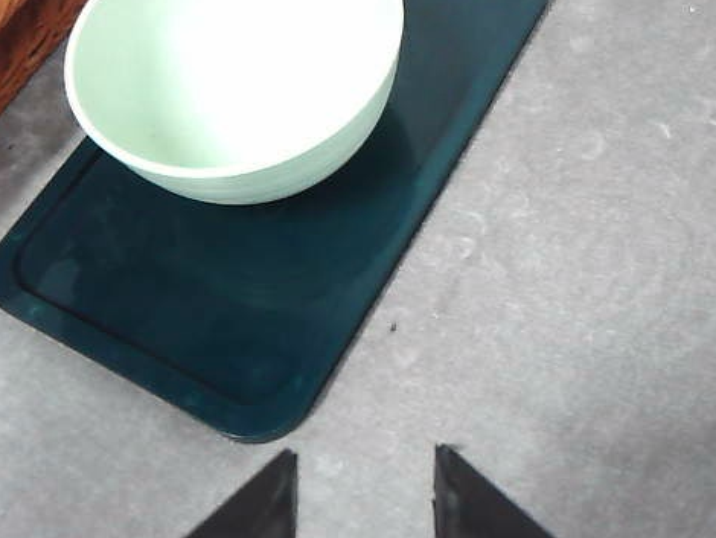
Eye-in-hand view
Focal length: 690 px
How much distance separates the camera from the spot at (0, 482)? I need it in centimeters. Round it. Roughly 27cm.
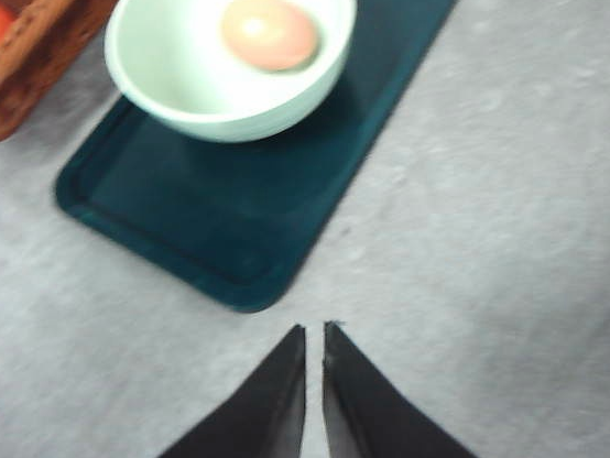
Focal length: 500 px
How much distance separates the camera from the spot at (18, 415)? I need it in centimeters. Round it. Roughly 26cm.
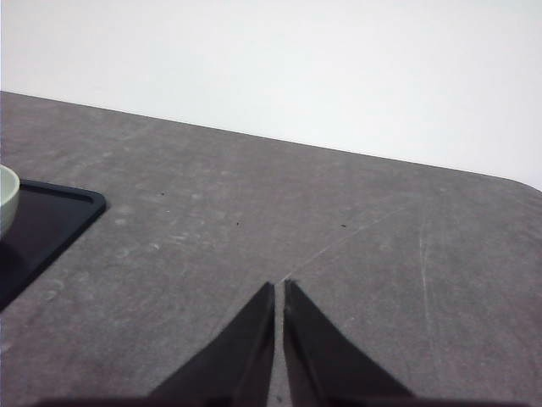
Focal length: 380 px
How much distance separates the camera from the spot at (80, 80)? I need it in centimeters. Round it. Roughly 71cm.
